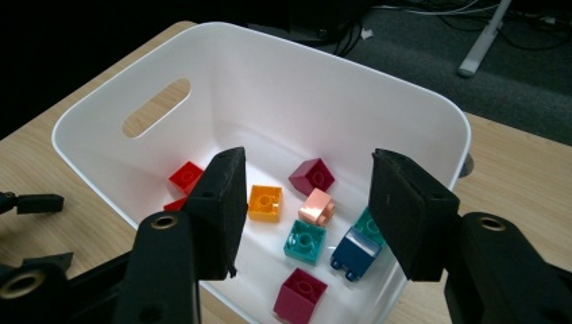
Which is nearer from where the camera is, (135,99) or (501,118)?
(135,99)

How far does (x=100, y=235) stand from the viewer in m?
0.324

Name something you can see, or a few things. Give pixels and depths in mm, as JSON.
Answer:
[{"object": "white bin", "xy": [433, 114], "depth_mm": 204}]

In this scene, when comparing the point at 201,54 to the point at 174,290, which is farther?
the point at 201,54

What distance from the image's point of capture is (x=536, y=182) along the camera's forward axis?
12.30 inches

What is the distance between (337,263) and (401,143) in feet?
0.400

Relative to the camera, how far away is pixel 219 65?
312mm

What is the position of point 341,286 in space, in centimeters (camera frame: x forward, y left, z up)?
(26.7, -5.2, -11.3)

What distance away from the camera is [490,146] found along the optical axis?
0.345 meters

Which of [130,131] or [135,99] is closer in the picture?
[135,99]

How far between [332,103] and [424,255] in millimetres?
204

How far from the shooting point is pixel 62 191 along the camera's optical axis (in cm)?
36.6

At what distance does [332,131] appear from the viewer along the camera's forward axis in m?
0.291

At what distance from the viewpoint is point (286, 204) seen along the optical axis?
0.320 m

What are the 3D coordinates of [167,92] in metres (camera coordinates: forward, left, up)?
(0.459, 0.183, 0.111)

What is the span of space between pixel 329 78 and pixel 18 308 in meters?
0.235

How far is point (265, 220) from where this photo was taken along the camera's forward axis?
0.306m

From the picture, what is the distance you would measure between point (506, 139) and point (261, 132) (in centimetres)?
29.7
